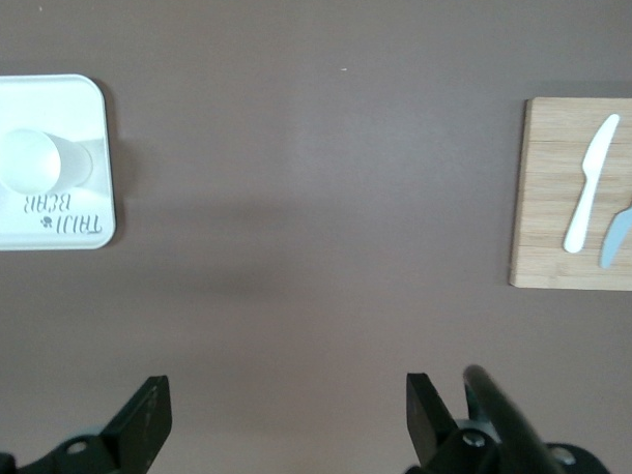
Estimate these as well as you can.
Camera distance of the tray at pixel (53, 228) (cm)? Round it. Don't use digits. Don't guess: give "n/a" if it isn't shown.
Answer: Fifty-three centimetres.
